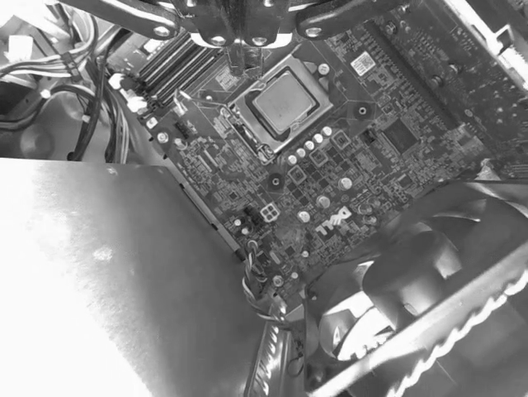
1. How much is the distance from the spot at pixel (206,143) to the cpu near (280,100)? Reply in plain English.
Measured point to point, the spot at pixel (206,143) and the cpu near (280,100) are 6.0 centimeters apart.
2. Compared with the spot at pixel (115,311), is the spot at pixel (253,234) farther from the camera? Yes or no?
Yes
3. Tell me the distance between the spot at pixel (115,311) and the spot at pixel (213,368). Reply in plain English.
The direct distance between the spot at pixel (115,311) and the spot at pixel (213,368) works out to 4.9 centimeters.
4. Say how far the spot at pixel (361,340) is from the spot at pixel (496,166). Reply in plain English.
The segment joining the spot at pixel (361,340) and the spot at pixel (496,166) has a length of 15.1 centimeters.
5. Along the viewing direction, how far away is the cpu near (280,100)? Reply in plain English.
From the lens, the cpu near (280,100) is about 22.0 centimeters away.
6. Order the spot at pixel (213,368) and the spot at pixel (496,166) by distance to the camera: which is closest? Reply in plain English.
Between the spot at pixel (213,368) and the spot at pixel (496,166), the one that comes first in depth is the spot at pixel (213,368).
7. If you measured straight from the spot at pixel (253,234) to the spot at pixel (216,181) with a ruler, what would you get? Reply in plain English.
The spot at pixel (253,234) and the spot at pixel (216,181) sit about 4.6 centimeters from each other.
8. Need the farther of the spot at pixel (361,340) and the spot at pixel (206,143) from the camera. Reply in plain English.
Of the spot at pixel (361,340) and the spot at pixel (206,143), the more distant from the viewpoint is the spot at pixel (206,143).
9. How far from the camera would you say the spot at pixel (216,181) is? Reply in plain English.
In this image, the depth of the spot at pixel (216,181) is roughly 23.6 centimeters.
